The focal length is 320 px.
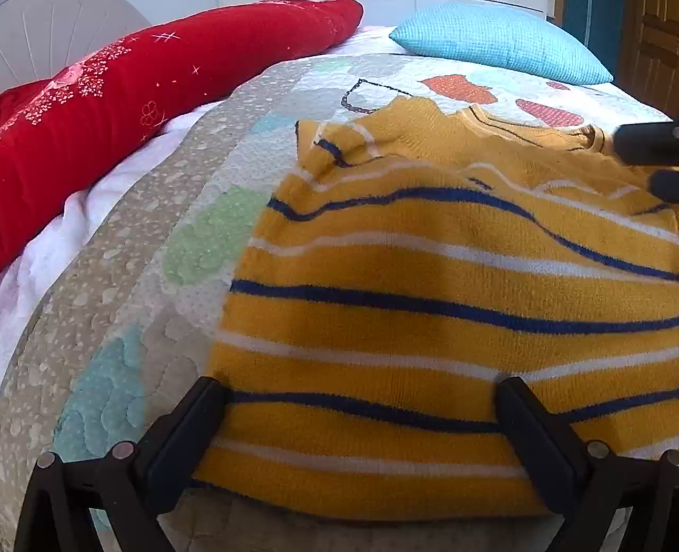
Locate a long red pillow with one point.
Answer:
[101, 107]

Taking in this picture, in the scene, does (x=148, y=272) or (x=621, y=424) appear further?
(x=148, y=272)

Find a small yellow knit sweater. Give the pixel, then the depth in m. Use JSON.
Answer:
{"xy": [469, 270], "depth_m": 0.100}

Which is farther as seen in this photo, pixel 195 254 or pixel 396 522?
pixel 195 254

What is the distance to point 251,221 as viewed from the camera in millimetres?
185

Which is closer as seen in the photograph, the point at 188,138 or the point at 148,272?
the point at 148,272

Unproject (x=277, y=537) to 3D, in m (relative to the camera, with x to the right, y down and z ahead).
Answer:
(-0.020, 0.076, 0.071)

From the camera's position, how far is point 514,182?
135 mm

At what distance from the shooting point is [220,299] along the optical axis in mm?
144

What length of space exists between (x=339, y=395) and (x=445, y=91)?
15.88 inches

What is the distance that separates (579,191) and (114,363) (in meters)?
0.237

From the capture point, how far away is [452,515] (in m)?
0.069

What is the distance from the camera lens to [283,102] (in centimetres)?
34.0

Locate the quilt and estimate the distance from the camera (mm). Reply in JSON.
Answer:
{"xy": [153, 260], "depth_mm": 170}

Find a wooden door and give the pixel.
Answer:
[658,12]

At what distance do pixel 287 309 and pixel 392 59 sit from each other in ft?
1.671

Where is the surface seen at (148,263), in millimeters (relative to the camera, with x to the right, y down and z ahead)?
(-114, -8, 168)

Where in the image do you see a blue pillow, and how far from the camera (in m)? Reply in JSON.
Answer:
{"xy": [500, 39], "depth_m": 0.395}

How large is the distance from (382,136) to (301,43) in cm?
58.7

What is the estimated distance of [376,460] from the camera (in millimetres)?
79

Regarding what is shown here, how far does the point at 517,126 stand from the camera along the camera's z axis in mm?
239

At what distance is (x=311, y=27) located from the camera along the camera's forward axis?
1.857 ft
